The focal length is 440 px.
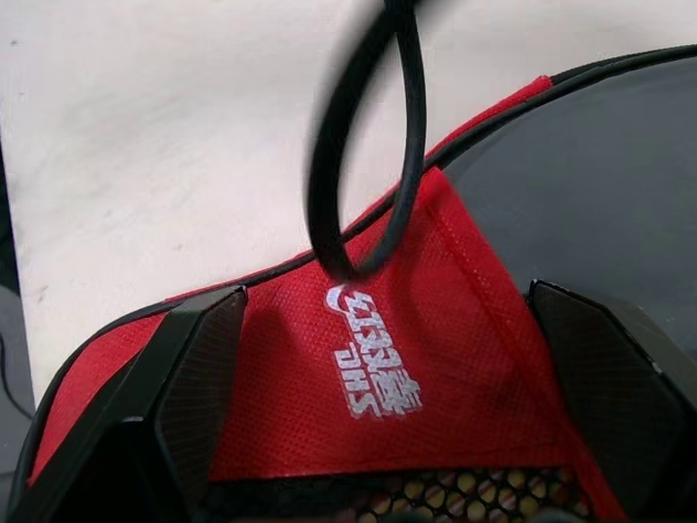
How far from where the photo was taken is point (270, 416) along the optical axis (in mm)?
91

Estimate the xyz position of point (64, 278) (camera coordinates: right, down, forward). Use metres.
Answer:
(-0.094, 0.006, 0.141)

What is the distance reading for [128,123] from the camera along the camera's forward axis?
0.18m

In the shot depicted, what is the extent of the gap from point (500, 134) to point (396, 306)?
66 mm

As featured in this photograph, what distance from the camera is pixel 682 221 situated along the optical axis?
11.3cm

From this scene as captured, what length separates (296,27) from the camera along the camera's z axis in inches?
7.74

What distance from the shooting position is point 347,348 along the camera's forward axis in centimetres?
9.6

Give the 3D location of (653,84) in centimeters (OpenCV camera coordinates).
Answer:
(9.5, -5.5, 13.4)

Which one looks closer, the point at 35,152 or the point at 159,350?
the point at 159,350

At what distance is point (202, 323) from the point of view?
0.07 m

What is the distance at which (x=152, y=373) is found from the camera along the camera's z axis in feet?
0.21

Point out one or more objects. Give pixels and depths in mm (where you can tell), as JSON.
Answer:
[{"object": "white logo", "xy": [376, 366], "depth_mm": 94}, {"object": "black cable", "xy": [365, 141]}]

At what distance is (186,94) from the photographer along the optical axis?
183 millimetres

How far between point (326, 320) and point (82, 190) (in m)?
0.12

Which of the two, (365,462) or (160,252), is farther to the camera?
(160,252)

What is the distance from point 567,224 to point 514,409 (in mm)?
54

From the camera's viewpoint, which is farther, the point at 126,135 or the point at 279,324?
the point at 126,135

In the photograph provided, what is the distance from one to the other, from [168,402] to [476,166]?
10.1 cm
